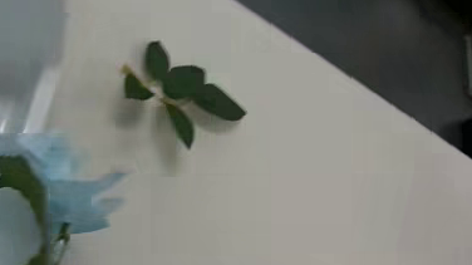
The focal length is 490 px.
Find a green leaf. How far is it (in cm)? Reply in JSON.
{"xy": [212, 99], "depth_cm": 49.0}
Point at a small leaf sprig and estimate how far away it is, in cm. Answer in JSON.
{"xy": [175, 91], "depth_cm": 46.3}
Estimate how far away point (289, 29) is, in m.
1.851
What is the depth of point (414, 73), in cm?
240.8
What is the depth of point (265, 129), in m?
0.540
